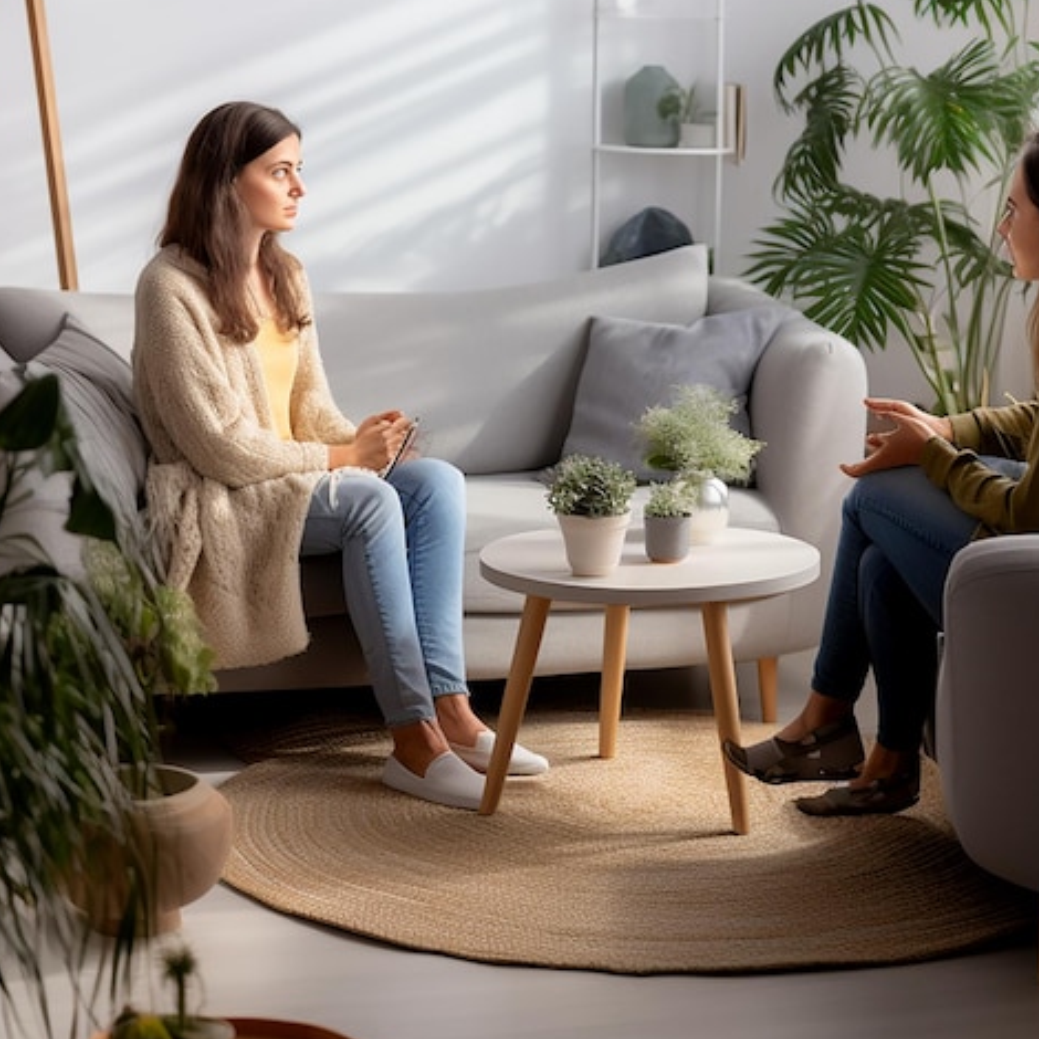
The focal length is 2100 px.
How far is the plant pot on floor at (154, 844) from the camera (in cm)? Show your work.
Endpoints: (216, 788), (93, 929)
Actual span ≈ 24.9 cm
Span in the image = sqrt((216 - 93)^2 + (929 - 788)^2) = 187 px
Depth = focal length * actual span / span in the image = 2100 * 24.9 / 187 = 279.6 cm
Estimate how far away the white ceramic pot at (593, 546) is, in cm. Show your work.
Endpoints: (556, 517), (630, 517)
Actual span ≈ 11.5 cm
Span in the image = 630 - 556 = 74 px
Depth = focal length * actual span / span in the image = 2100 * 11.5 / 74 = 326.4 cm
